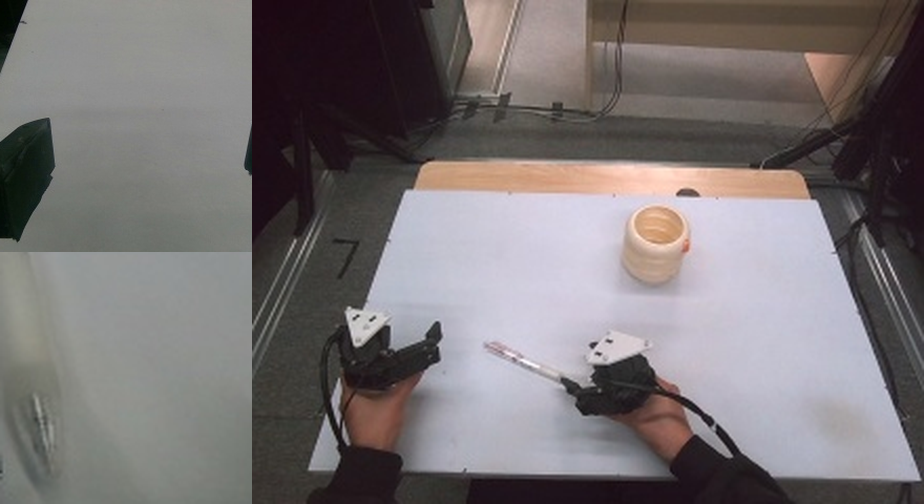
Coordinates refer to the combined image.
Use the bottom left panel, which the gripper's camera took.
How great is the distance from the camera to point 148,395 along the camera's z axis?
12.3 cm

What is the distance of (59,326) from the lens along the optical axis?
0.431ft

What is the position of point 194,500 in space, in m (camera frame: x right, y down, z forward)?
(0.014, 0.025, 0.111)

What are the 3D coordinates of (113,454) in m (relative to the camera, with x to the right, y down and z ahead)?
(-0.003, 0.016, 0.115)

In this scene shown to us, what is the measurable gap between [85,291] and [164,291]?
0.019 meters

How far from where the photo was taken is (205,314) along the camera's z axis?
0.134 m

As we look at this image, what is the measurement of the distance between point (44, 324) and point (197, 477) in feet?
0.166

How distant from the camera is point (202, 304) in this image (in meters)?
0.136

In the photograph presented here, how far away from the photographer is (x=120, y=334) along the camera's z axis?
131 millimetres

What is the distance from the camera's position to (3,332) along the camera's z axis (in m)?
0.128

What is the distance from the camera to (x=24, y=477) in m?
0.112

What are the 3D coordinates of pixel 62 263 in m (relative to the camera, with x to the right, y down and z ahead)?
(-0.016, -0.029, 0.141)

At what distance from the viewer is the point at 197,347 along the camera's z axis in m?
0.129

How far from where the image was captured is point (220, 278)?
14.0cm
